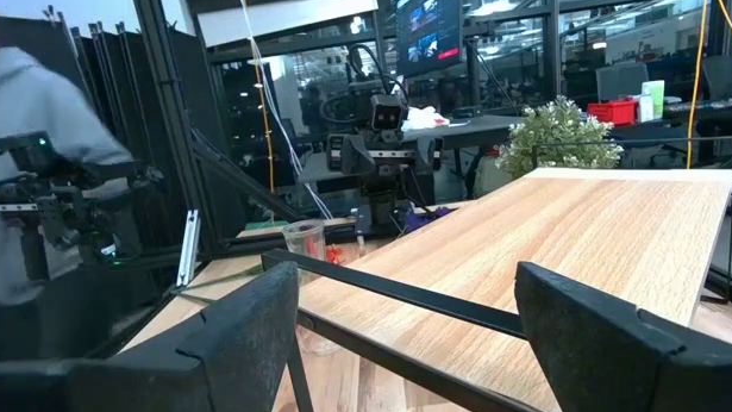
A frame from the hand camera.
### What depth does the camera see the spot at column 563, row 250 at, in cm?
24.5 cm

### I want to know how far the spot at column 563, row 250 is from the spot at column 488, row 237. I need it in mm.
56 mm

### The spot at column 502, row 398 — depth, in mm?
145 mm

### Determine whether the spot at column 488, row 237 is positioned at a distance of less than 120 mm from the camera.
No

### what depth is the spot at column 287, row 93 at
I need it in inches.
136.3 in

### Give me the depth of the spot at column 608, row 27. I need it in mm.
3149 mm

